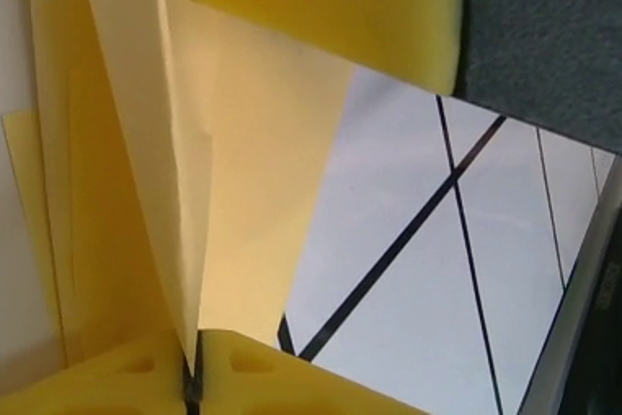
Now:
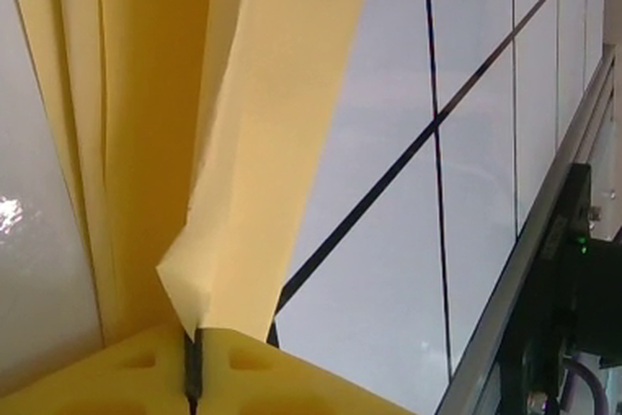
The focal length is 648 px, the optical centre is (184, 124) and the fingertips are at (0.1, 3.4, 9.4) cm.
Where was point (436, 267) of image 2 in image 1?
[474, 320]
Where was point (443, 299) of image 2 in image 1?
[486, 356]
